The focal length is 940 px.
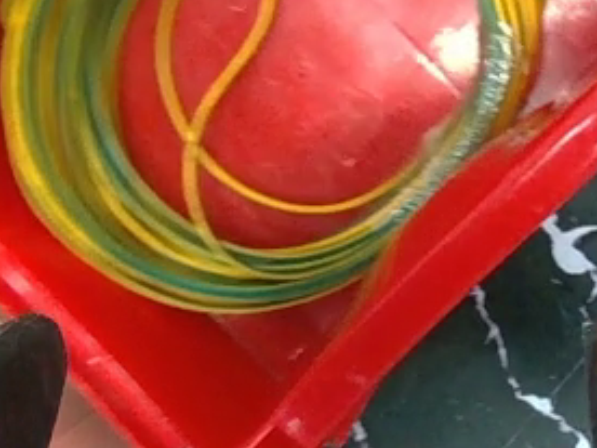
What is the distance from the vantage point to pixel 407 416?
0.788 ft

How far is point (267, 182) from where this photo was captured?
0.23 meters

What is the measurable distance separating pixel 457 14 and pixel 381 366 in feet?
0.30

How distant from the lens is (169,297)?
229 millimetres

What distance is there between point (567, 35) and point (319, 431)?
4.20 inches

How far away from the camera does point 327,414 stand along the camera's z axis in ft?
0.54

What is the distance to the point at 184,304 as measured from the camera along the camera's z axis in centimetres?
23.0

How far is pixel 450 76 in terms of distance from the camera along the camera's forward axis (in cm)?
21.8

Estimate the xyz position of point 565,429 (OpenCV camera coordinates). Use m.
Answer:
(0.066, 0.051, 0.228)

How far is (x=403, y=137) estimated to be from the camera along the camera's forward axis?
0.22 meters

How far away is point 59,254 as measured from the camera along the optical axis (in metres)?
0.23

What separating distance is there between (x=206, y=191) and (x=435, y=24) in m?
0.07

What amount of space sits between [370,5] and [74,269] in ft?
0.31

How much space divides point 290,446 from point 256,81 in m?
0.10

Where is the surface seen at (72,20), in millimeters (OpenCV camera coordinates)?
(-51, -46, 218)

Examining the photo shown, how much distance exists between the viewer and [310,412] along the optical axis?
0.17 meters

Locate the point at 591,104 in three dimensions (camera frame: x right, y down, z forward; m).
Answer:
(0.045, -0.018, 0.142)
